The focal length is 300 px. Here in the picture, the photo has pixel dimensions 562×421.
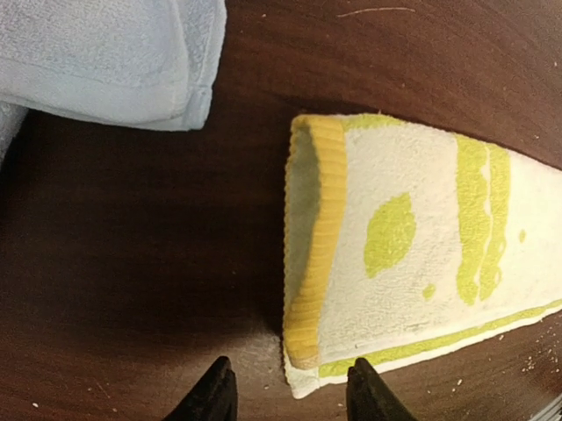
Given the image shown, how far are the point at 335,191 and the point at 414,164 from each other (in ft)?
0.171

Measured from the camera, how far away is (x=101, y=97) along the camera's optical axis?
8.8 centimetres

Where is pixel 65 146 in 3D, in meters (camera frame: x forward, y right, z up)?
(0.096, -0.093, 0.030)

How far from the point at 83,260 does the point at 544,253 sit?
0.303 metres

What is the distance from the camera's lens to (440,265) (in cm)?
14.0

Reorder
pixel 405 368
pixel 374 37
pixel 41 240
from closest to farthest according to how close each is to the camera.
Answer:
pixel 41 240 → pixel 374 37 → pixel 405 368

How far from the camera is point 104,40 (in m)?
0.084

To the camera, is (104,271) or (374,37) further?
(374,37)

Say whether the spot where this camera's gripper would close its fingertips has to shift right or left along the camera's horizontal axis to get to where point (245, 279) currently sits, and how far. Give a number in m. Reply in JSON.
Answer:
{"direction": "left", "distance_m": 0.019}

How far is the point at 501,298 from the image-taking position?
0.536ft

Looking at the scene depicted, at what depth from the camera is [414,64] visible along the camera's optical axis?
135mm

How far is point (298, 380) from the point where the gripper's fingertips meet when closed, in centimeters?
4.4

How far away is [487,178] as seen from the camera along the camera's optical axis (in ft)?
0.473

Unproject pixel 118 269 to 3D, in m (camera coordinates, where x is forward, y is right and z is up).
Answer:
(0.107, -0.070, -0.021)

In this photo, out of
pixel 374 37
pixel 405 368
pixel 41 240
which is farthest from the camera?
pixel 405 368

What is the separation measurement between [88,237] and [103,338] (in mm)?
46

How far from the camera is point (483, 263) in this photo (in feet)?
0.498

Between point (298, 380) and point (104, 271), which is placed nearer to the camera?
point (104, 271)

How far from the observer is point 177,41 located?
88 mm

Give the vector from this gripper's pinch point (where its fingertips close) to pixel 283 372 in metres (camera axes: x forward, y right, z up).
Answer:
(0.037, -0.004, -0.021)

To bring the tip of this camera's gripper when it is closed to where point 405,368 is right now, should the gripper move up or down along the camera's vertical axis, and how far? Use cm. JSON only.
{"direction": "down", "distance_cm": 3.6}

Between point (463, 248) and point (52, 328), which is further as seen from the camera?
point (463, 248)

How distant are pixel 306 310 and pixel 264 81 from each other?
96mm

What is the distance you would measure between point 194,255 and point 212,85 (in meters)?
0.070

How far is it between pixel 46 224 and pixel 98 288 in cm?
3.6

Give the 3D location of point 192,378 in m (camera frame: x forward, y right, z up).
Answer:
(0.119, -0.045, -0.074)

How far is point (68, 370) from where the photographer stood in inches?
4.01
